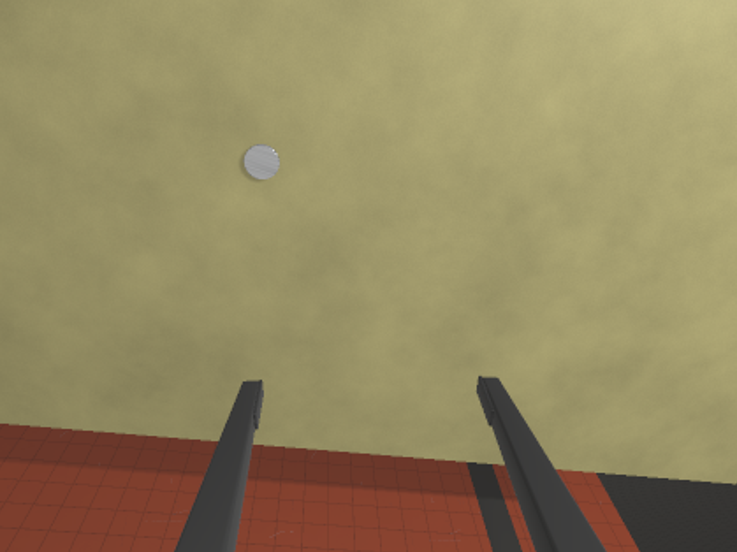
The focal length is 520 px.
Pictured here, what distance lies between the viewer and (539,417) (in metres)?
0.368

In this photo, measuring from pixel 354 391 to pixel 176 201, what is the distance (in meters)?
0.166

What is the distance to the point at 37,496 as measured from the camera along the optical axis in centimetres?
45.6

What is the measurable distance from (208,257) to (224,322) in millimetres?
45

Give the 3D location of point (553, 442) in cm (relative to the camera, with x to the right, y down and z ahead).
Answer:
(13.2, 12.0, 38.0)

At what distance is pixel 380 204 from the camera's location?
0.933 feet

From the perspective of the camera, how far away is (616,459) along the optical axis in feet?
1.289

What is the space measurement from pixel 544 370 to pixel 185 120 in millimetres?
266

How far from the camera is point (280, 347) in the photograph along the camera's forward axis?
1.065 ft

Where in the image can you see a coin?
(261,162)

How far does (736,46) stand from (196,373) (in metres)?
0.343

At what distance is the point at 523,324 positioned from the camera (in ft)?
1.078

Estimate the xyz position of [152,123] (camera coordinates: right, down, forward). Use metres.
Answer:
(-0.109, -0.076, 0.255)

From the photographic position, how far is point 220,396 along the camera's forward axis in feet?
1.117

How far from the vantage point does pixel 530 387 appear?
35.4 centimetres
